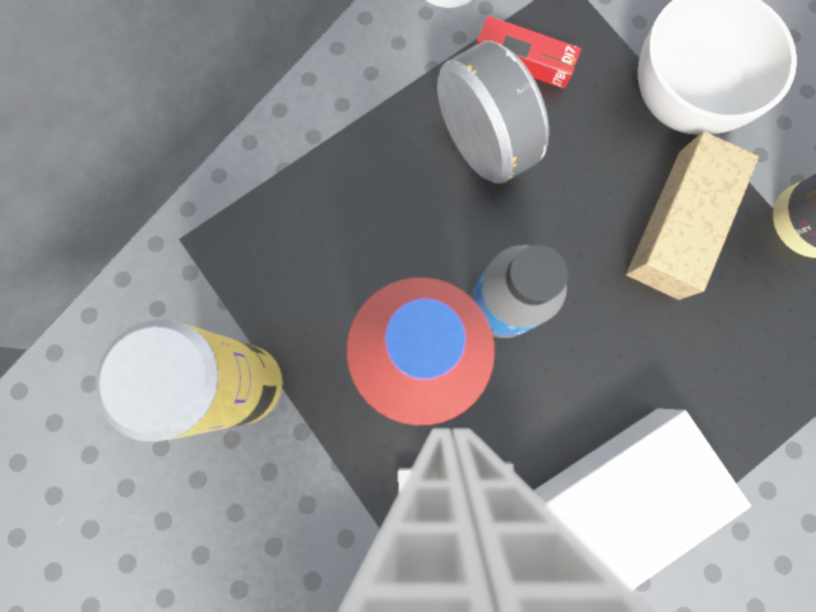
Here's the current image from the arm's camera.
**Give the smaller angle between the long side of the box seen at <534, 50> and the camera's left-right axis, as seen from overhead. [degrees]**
21

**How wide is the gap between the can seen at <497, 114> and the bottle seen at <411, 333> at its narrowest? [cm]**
9.6

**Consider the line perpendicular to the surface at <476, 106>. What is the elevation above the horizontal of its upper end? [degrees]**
1

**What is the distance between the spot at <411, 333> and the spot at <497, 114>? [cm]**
17.0

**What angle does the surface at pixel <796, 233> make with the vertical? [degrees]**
1

